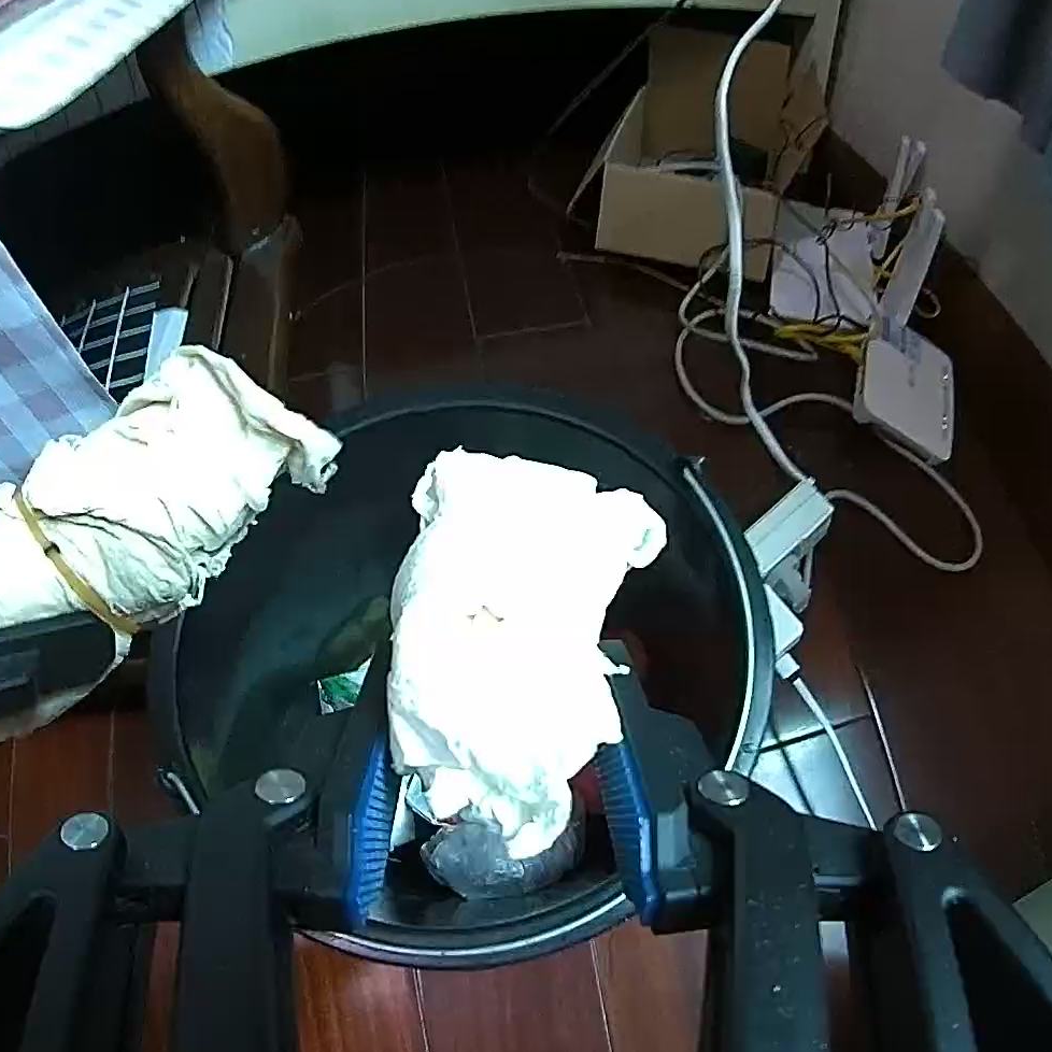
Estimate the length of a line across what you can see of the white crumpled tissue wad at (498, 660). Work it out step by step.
True span ~ 3.3 cm
Endpoints: (391, 635), (608, 686)
Span in the image = sqrt((608 - 391)**2 + (686 - 635)**2) = 223 px
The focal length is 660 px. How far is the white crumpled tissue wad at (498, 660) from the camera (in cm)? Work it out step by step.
Distance from the camera = focal length * true span / span in the image = 660 * 3.3 / 223 = 9.8 cm
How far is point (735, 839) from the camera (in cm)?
6.5
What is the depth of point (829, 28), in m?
0.622
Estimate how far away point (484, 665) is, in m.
0.092
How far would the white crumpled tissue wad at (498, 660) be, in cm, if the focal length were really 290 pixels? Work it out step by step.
Distance from the camera = focal length * true span / span in the image = 290 * 3.3 / 223 = 4.3 cm
